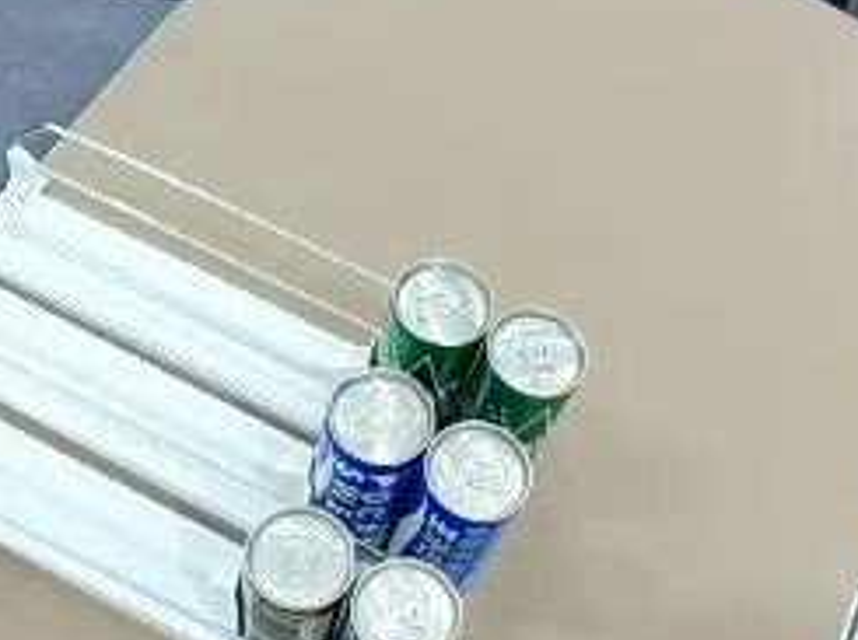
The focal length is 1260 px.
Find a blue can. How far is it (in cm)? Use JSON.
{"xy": [372, 438], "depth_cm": 58.8}
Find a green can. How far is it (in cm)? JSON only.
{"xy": [537, 354], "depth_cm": 61.6}
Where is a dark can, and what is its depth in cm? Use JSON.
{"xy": [295, 578], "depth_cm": 57.6}
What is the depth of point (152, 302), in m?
0.767
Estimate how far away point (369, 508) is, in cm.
62.0
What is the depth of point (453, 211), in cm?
81.9
